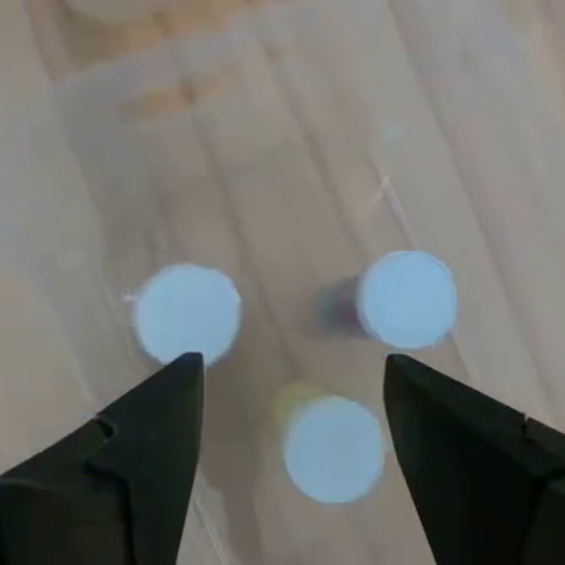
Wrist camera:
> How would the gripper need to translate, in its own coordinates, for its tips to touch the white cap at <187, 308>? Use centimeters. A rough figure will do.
3 centimeters left, 1 centimeter up, 2 centimeters forward
